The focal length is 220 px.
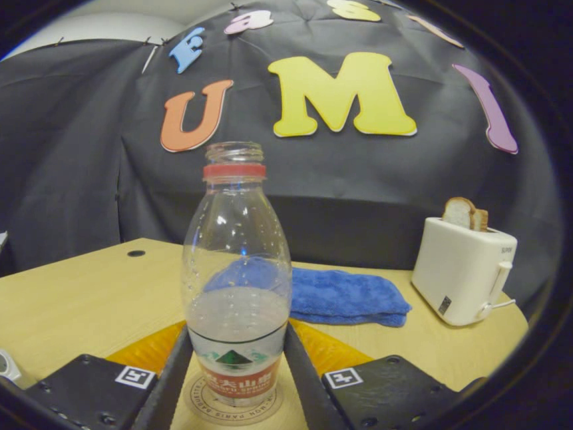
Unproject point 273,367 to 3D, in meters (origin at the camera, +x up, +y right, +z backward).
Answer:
(-0.108, -0.002, -0.107)

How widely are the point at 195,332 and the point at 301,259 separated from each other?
48.9cm

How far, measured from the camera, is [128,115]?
711mm

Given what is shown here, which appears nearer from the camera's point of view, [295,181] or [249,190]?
[249,190]

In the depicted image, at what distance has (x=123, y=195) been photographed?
28.79 inches

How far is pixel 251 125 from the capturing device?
59.2cm

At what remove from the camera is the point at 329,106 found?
50.8 centimetres

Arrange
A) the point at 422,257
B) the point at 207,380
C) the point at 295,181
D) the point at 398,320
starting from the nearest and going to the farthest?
the point at 207,380, the point at 398,320, the point at 422,257, the point at 295,181

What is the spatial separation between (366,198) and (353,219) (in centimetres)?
6.8

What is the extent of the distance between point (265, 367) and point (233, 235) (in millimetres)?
93

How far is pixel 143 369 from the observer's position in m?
0.056

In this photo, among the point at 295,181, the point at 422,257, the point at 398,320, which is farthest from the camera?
the point at 295,181

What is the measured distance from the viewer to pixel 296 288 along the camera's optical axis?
11.66 inches

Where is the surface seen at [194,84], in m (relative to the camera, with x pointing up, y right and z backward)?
(0.598, -0.307, -0.664)

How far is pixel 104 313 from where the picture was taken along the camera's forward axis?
192 millimetres

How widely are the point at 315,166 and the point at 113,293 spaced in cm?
53.3

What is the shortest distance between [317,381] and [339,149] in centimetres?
53.0

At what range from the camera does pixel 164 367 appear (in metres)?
0.061

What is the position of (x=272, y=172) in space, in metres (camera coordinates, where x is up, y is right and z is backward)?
(0.127, -0.033, -0.571)

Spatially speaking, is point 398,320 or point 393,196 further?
point 393,196

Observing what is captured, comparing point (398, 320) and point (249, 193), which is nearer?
point (249, 193)

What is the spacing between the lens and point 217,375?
0.093 m

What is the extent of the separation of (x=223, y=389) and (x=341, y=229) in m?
0.474
